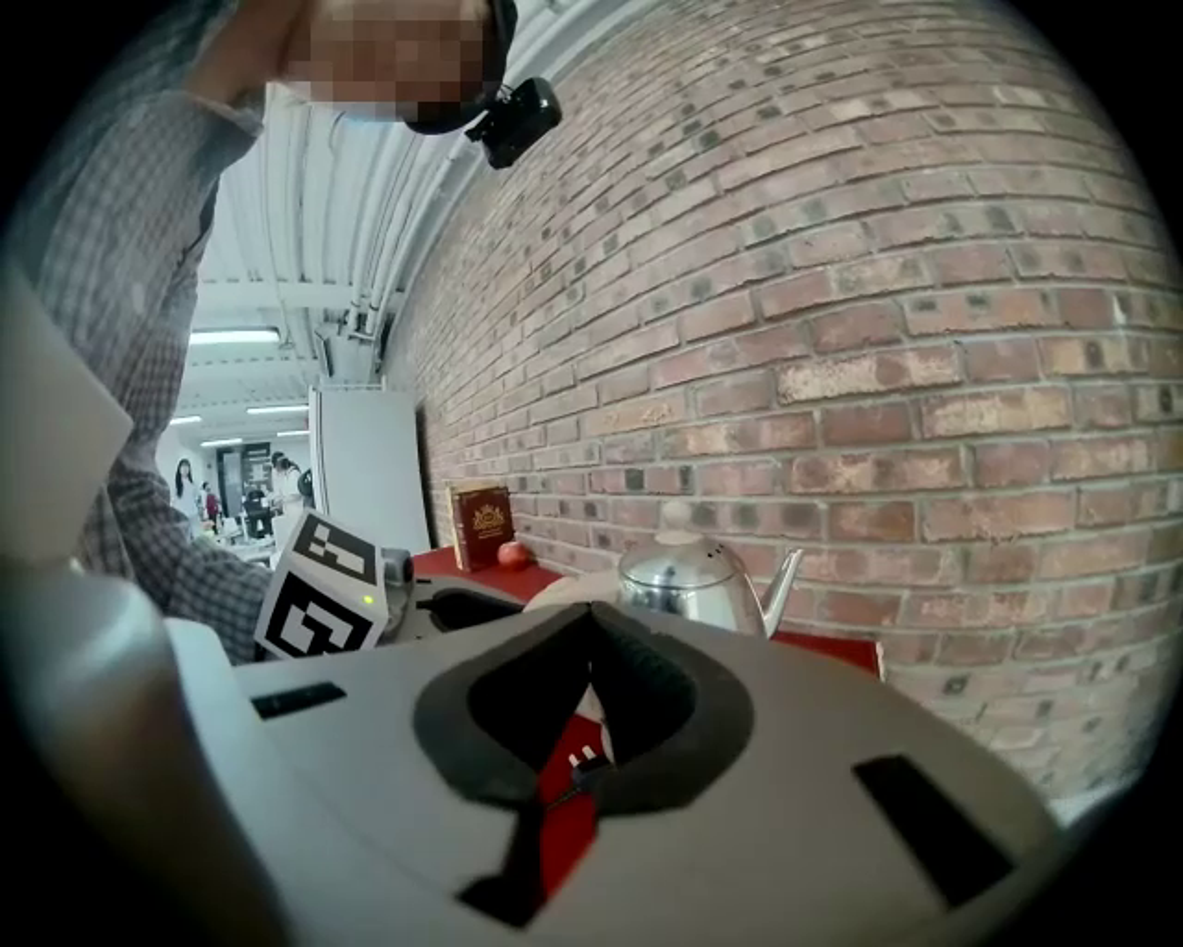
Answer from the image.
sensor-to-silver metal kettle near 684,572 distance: 17.5 cm.
